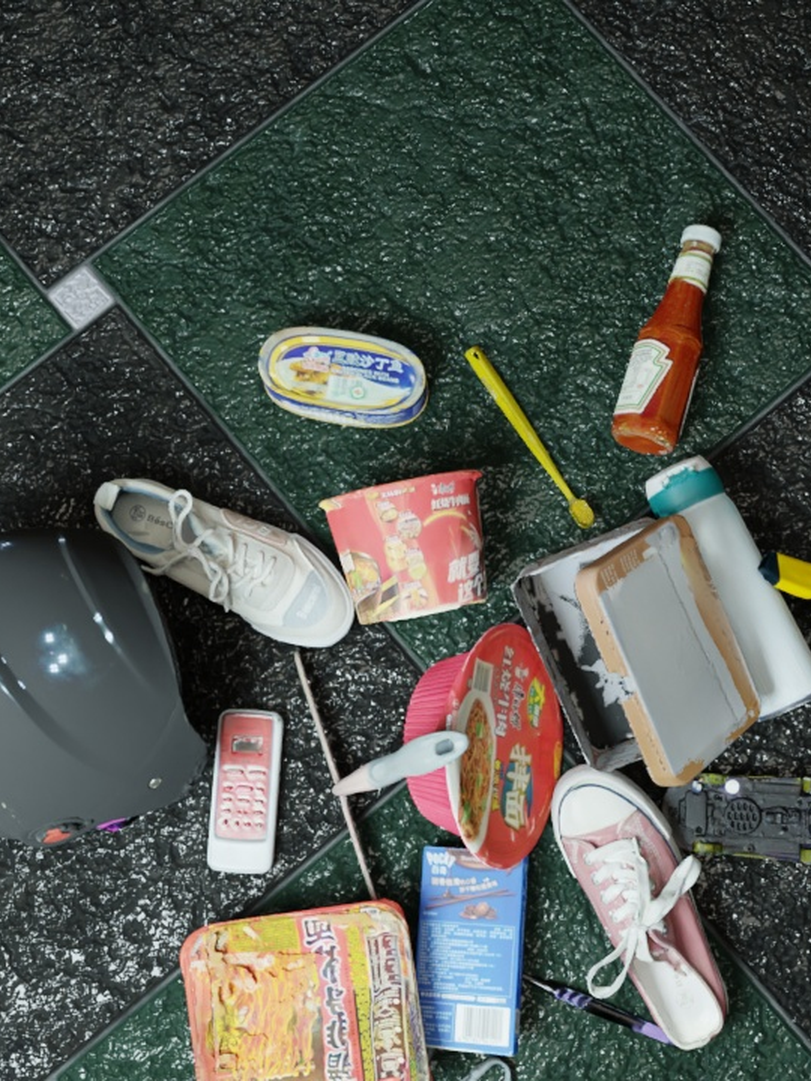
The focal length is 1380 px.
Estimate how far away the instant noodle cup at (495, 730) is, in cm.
110.0
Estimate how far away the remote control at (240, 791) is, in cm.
116.0
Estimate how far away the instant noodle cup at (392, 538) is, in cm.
113.8
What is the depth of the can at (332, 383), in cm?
120.2
